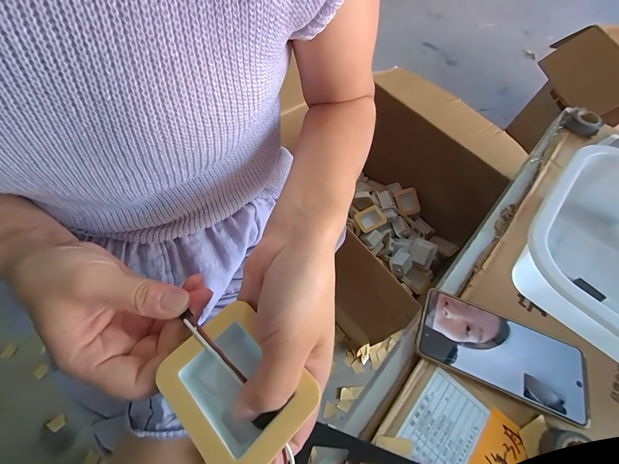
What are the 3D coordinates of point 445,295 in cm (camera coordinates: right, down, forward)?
(15.4, 7.2, 31.1)

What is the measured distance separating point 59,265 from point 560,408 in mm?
430

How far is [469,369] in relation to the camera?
27.4cm

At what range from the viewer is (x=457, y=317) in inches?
11.86

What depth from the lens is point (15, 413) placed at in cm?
71.9

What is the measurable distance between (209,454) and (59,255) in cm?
14.7

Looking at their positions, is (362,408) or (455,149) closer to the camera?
(362,408)

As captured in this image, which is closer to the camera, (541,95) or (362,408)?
(362,408)

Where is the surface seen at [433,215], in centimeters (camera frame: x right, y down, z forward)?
(38.2, -5.0, 85.0)

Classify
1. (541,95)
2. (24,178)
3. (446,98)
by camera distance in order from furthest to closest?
(541,95)
(446,98)
(24,178)

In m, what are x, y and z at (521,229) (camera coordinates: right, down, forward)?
(0.282, -0.004, 0.367)

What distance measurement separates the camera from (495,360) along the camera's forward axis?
281 mm

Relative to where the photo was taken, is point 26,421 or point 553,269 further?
point 26,421

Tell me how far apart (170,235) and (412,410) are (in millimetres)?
287

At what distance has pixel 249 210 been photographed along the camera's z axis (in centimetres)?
28.9

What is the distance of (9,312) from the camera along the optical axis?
817 mm

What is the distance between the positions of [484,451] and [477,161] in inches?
23.05

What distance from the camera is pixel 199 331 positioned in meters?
0.169

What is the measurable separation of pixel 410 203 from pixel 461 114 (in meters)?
0.276

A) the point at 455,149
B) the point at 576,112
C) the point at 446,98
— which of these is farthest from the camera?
the point at 446,98

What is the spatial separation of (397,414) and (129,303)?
252 mm

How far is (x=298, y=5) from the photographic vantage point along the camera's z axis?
15.6cm

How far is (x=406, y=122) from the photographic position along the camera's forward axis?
29.84 inches
